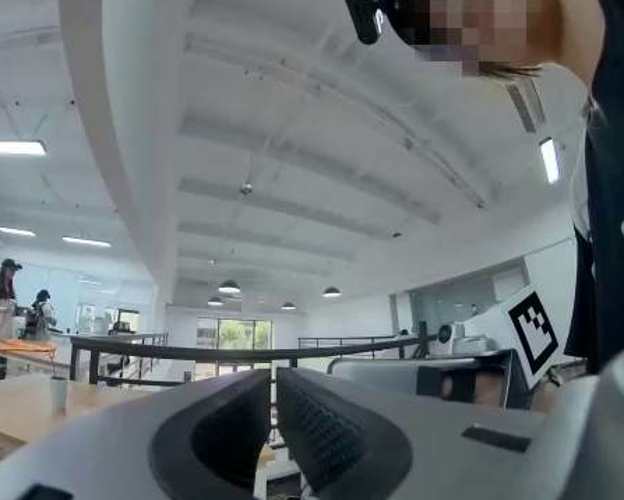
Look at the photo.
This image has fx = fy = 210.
(1) The point at x=327, y=312 is how far from the point at x=150, y=215?
a: 1.93 m b: 12.06 m c: 6.55 m d: 3.55 m
Solution: c
(2) Who's closer to the camera, the point at x=327, y=312 or the point at x=405, y=119?
a: the point at x=405, y=119 b: the point at x=327, y=312
Solution: a
(3) Depth of the point at x=94, y=183 from the viewer?
a: 2.90 m b: 15.01 m c: 5.02 m d: 8.68 m
Solution: a
(4) Not the pixel distance, the real one: how far is the point at x=201, y=250 from the point at x=358, y=309?
a: 0.59 m b: 5.54 m c: 1.25 m d: 2.63 m
Solution: b
(5) Tell me the distance from the viewpoint to the point at x=201, y=250.
a: 6.08 m b: 20.49 m c: 11.16 m
Solution: a
(6) Need the closer of the point at x=150, y=215 and the point at x=359, y=150 to the camera.
a: the point at x=150, y=215 b: the point at x=359, y=150
Solution: a
(7) How far does the point at x=358, y=309 lie from the point of view of this shot?
a: 7.07 m b: 24.99 m c: 3.76 m d: 13.29 m
Solution: a
